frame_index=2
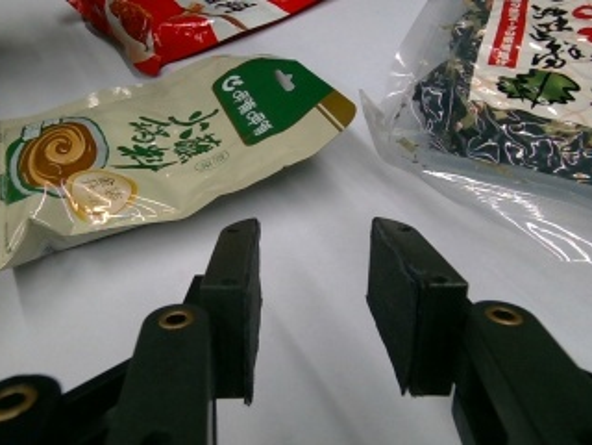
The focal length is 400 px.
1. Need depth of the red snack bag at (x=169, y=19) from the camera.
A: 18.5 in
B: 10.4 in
B
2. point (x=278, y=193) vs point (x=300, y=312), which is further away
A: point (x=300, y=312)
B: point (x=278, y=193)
B
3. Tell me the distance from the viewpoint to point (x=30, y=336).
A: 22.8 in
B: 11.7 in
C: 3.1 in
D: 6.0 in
D
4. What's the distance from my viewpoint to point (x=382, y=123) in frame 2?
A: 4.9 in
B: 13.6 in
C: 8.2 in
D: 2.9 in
C
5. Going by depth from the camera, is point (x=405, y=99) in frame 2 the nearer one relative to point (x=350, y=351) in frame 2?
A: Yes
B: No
B
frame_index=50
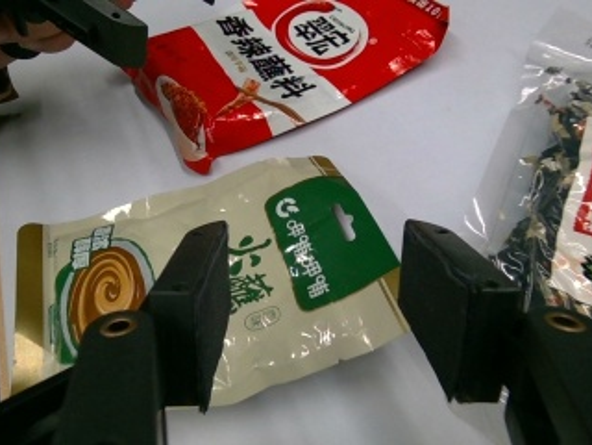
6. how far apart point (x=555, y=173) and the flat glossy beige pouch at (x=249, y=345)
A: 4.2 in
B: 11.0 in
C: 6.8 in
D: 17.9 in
C
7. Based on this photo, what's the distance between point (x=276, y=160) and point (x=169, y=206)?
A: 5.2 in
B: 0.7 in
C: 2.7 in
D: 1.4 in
C
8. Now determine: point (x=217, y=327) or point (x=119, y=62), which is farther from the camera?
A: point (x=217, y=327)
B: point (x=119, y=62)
B
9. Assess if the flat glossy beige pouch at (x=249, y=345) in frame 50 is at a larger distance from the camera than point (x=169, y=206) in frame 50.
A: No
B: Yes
A
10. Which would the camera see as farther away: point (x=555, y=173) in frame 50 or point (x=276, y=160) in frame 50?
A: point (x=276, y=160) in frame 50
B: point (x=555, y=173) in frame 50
A
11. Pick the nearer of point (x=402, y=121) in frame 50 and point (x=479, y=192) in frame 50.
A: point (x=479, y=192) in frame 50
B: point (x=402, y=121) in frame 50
A
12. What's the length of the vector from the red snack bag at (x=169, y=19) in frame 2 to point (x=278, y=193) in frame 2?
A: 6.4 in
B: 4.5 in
A
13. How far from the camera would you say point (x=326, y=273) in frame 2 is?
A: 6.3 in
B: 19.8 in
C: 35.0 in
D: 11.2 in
A
